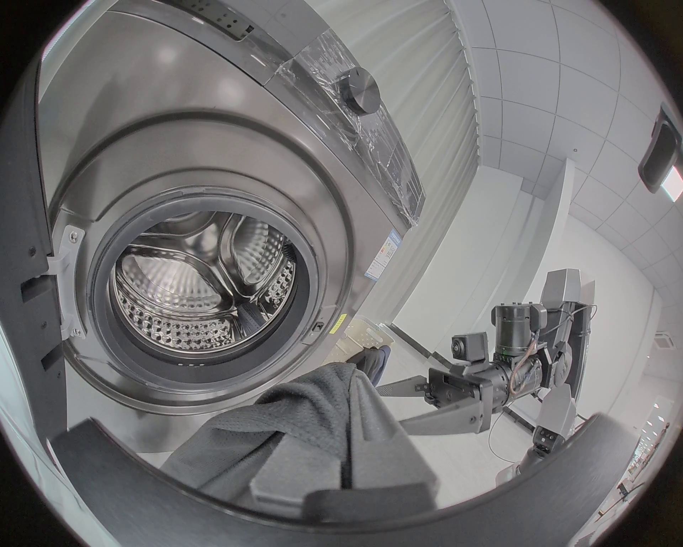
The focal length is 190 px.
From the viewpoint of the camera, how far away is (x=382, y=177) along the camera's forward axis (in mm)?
252

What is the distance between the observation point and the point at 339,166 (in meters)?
0.205

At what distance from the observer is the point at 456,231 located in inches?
87.48

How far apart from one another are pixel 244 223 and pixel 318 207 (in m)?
0.304

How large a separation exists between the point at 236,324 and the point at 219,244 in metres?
0.240

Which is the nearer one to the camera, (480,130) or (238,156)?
(238,156)

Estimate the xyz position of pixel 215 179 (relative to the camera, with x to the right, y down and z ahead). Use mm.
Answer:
(-117, -86, 139)

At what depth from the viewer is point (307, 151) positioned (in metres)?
0.173

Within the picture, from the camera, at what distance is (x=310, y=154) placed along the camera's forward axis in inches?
6.94

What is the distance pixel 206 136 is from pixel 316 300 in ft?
0.870

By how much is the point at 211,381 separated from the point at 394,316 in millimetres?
2371

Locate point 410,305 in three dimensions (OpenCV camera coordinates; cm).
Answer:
(91.6, 43.6, 234.2)

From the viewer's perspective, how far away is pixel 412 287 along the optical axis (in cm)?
228.4

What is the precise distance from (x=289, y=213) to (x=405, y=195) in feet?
0.702

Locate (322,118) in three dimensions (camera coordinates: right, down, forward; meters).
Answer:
(-0.020, -0.162, 0.158)

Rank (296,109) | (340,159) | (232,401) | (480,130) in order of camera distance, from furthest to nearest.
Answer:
(480,130) → (232,401) → (340,159) → (296,109)

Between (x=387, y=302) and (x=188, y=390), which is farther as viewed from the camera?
(x=387, y=302)

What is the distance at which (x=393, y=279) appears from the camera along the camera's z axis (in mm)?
1773

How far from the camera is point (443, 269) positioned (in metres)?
2.228

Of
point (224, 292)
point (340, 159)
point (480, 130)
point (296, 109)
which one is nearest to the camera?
point (296, 109)

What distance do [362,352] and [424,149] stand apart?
1.364 m

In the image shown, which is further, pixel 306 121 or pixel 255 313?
pixel 255 313

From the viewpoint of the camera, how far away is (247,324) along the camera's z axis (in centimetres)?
45.8
